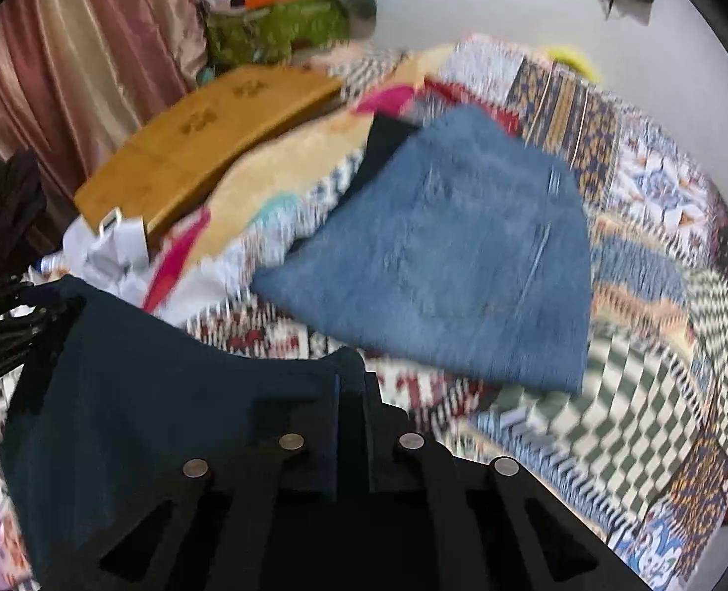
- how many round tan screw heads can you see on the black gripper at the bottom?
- There are four round tan screw heads.
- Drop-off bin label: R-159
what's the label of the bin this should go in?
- It should go in the bin labelled R-159.
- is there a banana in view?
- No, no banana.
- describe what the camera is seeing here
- A black gripper is over a dark piece of cloth, with a folded piece of blue denim lying on a multicoloured patterned fabric behind it.
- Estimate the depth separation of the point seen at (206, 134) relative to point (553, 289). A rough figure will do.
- 23 centimetres
